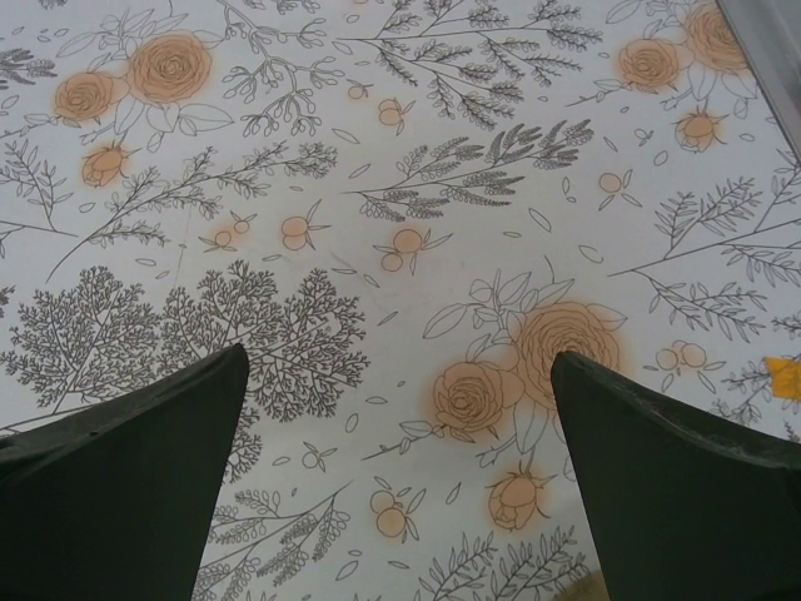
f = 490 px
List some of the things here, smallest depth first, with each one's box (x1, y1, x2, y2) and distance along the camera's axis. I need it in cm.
1. beige round object: [377, 508, 406, 537]; 17.5 cm
2. beige round object: [370, 491, 395, 515]; 17.7 cm
3. beige round object: [656, 349, 678, 371]; 18.8 cm
4. beige round object: [681, 343, 707, 368]; 18.8 cm
5. beige round object: [380, 253, 403, 272]; 20.1 cm
6. beige round object: [393, 229, 423, 253]; 20.3 cm
7. beige round object: [283, 235, 307, 250]; 20.4 cm
8. beige round object: [214, 230, 232, 247]; 20.6 cm
9. beige round object: [282, 217, 308, 237]; 20.6 cm
10. beige round object: [598, 173, 622, 194]; 20.8 cm
11. beige round object: [379, 108, 402, 125]; 21.9 cm

